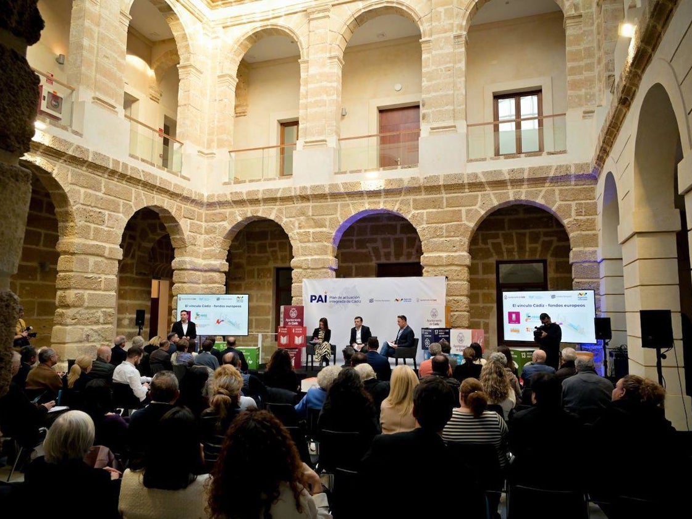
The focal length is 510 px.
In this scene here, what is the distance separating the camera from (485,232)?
11.1 m

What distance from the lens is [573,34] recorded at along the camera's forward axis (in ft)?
28.8

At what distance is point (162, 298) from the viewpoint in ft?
44.3

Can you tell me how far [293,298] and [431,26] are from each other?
19.0 feet

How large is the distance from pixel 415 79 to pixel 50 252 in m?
8.44

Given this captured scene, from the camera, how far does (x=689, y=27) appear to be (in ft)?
10.8

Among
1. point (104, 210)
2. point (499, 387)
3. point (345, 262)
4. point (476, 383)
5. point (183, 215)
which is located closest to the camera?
point (476, 383)

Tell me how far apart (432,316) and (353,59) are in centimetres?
681

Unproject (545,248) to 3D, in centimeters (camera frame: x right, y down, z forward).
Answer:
(417, -23, 1069)

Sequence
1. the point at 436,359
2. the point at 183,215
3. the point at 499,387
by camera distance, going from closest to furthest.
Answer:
1. the point at 499,387
2. the point at 436,359
3. the point at 183,215

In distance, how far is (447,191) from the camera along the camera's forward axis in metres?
9.22

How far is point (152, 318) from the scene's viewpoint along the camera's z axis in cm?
1323

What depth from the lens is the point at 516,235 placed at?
10884 mm

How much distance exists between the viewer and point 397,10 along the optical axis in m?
10.0

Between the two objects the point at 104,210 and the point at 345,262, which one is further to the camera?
the point at 345,262

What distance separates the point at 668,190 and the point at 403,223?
6920 mm

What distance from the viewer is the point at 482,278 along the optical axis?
1106 cm

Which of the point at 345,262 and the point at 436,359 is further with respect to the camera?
the point at 345,262

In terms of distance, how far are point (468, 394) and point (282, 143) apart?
10541mm

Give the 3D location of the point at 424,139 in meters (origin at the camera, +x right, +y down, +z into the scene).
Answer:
(1.46, -2.23, 9.45)

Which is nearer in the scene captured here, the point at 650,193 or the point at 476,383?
the point at 476,383

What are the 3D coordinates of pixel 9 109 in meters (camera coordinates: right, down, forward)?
(-0.68, -0.30, 1.02)

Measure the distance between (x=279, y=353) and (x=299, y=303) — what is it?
5.63 m
